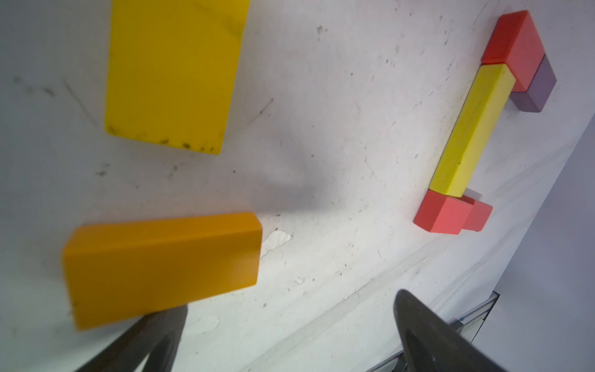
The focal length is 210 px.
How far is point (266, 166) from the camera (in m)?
0.095
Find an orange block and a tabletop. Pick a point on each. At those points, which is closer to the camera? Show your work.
Orange block: at (160, 267), depth ≈ 7.1 cm
Tabletop: at (322, 144), depth ≈ 10.6 cm
Comparison: 7.1 < 10.6
Closer: orange block
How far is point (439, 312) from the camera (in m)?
0.318
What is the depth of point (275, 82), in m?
0.084
